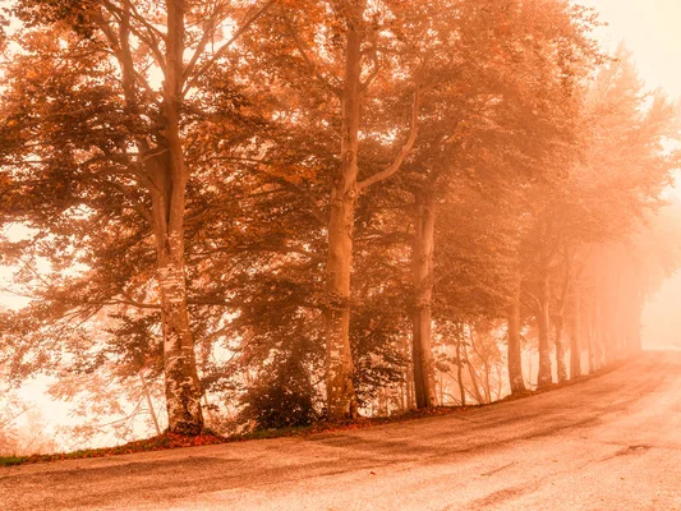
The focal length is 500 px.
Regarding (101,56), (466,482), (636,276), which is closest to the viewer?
(466,482)

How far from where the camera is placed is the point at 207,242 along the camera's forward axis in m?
16.0

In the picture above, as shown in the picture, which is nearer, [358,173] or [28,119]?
[28,119]

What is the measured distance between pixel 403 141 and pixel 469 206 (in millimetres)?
4473

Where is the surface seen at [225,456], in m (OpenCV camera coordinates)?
(-2.04, 3.58, 8.93)

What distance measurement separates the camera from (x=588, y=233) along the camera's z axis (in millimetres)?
25444

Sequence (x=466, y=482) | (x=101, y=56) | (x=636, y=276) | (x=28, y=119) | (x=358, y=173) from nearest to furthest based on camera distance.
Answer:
(x=466, y=482)
(x=28, y=119)
(x=101, y=56)
(x=358, y=173)
(x=636, y=276)

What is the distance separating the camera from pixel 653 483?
674 centimetres

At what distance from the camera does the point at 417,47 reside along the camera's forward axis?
530 inches

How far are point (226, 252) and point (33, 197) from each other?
18.5ft

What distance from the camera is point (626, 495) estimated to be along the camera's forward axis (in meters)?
6.20

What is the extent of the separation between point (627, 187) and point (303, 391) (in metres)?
18.5

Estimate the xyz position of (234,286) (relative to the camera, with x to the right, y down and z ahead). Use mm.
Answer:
(-3324, 983, 15743)

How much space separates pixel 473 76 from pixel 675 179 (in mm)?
17900

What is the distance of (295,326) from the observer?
56.3ft

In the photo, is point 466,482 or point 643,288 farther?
point 643,288

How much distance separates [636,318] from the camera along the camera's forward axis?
5908cm

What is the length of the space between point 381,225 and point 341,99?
5.86 meters

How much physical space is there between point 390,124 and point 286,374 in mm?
9064

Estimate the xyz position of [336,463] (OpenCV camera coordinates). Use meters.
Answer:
(-0.06, 3.42, 8.21)

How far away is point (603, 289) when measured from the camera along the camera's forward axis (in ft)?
144

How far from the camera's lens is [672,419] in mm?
12684

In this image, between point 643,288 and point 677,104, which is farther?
point 643,288
